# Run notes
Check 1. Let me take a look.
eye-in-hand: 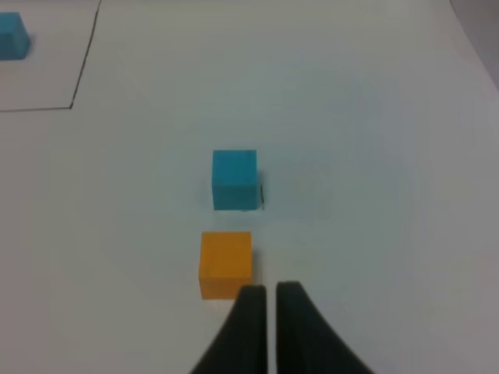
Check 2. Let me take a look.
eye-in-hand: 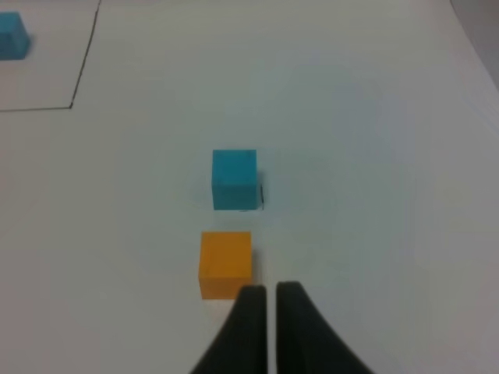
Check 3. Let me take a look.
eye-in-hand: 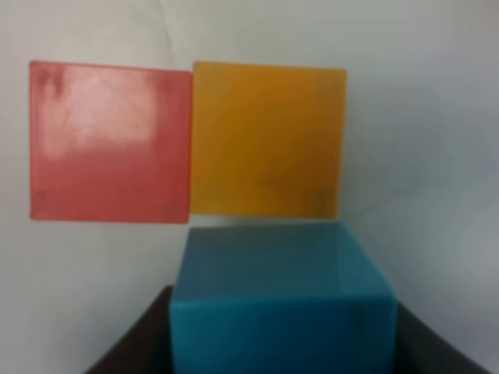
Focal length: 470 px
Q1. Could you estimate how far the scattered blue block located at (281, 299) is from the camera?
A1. 0.089 metres.

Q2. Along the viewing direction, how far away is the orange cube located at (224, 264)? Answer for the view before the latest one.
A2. 0.365 metres.

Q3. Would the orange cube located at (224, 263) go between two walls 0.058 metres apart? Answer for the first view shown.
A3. Yes.

